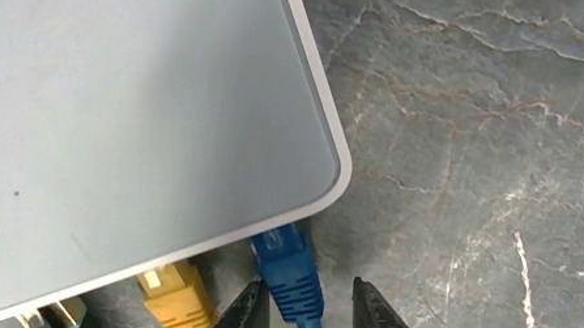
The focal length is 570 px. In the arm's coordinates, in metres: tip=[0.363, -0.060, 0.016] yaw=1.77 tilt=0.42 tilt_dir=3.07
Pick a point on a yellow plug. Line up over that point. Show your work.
Yellow plug: at (177, 299)
Going straight down, the gripper lands at: (311, 296)
Gap right in the image: about -0.034 m
Gap up in the image: about 0.006 m
Image right, in the arm's axes = (cos(yaw), sin(yaw)) = (cos(1.77), sin(1.77)) = (-0.198, 0.980)
Image up, in the arm's axes = (-sin(yaw), cos(yaw)) = (-0.980, -0.198)
Move = gap right * image right + gap up * image up = -0.034 * (-0.198, 0.980) + 0.006 * (-0.980, -0.198) = (0.001, -0.035) m
Target = tip + move = (0.363, -0.060) + (0.001, -0.035) = (0.364, -0.095) m
Length of the move = sqrt(0.001^2 + (-0.035)^2) = 0.035 m
Lined up before moving (within 0.02 m)? 0.035 >= 0.02, so no
